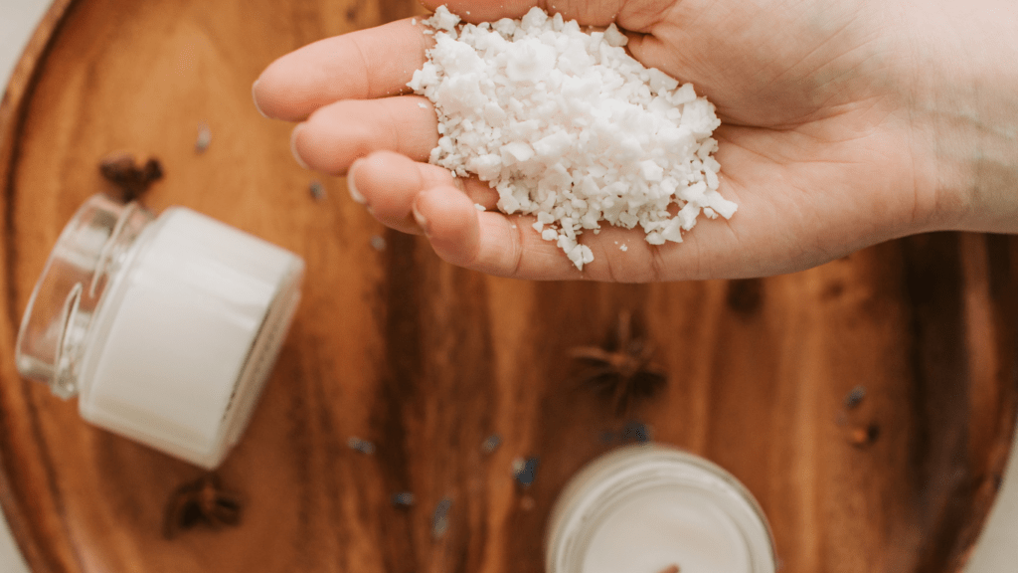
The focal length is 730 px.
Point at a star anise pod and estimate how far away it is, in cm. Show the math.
Pixel: (621, 367)
Endpoints: (600, 346), (645, 397)
Size in the image = √((645 - 600)² + (397 - 346)²) = 68 px
True size ≈ 2.3 cm
Distance = focal length · true size / size in the image = 730 · 2.3 / 68 = 24.7 cm
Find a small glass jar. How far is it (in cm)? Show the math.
Pixel: (159, 323)
Endpoints: (33, 294), (277, 352)
Size in the image = √((277 - 33)² + (352 - 294)²) = 251 px
True size ≈ 7.8 cm
Distance = focal length · true size / size in the image = 730 · 7.8 / 251 = 22.7 cm
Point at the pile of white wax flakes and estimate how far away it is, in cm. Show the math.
Pixel: (570, 128)
Endpoints: (429, 58), (735, 208)
Size in the image = √((735 - 429)² + (208 - 58)²) = 341 px
True size ≈ 9.9 cm
Distance = focal length · true size / size in the image = 730 · 9.9 / 341 = 21.2 cm
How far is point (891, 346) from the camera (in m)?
0.260
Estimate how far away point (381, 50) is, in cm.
21.9
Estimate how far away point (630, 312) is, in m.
0.258
